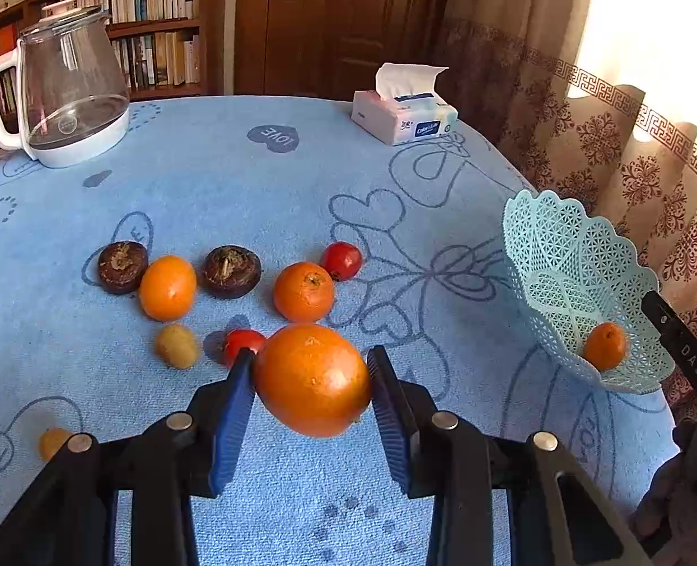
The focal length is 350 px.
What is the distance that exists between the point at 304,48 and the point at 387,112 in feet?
3.379

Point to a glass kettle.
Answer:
[64,89]

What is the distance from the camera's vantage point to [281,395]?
0.326 feet

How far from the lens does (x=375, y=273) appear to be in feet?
0.867

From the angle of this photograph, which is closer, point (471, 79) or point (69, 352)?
point (69, 352)

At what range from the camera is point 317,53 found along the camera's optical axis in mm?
1136

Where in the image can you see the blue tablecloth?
(204, 167)

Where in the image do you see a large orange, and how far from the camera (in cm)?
[313,380], 9.8 cm

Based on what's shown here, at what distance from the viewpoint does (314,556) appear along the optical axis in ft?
0.424

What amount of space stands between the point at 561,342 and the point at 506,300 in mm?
93

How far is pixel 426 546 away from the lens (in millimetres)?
140

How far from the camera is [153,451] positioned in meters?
0.060

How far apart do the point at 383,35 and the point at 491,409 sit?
1381mm

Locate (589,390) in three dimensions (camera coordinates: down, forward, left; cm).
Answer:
(8.8, 22.1, -19.9)

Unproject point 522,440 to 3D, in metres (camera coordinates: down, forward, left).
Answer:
(0.103, 0.189, -0.117)

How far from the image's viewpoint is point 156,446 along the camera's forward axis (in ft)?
0.203

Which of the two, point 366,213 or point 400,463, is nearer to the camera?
point 400,463

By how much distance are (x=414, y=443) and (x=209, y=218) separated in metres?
0.255

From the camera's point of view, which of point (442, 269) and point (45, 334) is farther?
point (442, 269)

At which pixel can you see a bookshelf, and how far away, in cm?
(136, 28), 78.3 cm

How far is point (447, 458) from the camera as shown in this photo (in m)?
0.067

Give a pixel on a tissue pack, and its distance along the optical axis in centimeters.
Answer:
(402,114), 38.9 centimeters
